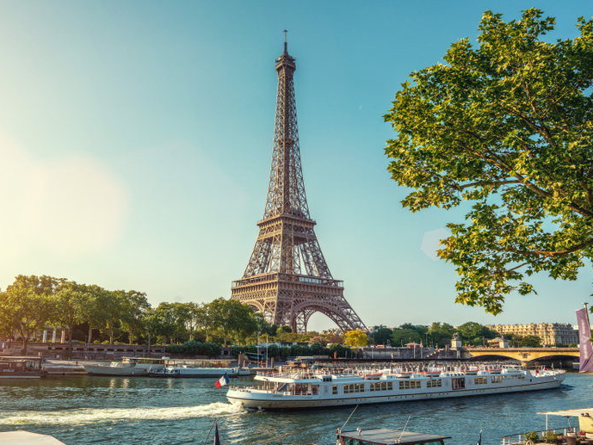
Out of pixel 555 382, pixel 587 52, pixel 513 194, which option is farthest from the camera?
pixel 555 382

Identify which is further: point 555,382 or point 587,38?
point 555,382

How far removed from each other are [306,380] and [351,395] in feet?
16.7

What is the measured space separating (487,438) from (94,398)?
101ft

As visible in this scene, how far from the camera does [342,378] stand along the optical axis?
150ft

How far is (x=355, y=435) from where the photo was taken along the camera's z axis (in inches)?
708

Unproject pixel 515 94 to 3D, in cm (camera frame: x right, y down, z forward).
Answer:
(515, -302, 1178)

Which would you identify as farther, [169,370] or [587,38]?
[169,370]

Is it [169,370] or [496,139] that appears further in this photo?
[169,370]

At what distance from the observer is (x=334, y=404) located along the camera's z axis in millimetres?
43551

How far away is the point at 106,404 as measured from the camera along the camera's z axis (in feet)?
123

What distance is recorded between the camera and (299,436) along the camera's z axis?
30312 millimetres

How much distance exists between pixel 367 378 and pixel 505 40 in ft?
132

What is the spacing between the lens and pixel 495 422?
126 ft

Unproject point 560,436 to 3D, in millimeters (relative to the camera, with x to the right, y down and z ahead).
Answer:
(11032, 8975, 21030)

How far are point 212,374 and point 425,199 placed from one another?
213 ft

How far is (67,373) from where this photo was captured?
201ft

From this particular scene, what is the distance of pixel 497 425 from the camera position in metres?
36.7

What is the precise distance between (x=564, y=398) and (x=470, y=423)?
86.6ft

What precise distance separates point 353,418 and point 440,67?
3161cm

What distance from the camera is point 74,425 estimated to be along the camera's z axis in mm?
28791

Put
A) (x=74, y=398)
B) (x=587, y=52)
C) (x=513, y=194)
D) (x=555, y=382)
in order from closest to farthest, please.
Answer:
(x=587, y=52), (x=513, y=194), (x=74, y=398), (x=555, y=382)

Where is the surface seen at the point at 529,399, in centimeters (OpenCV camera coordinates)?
(2544, 1940, 5481)
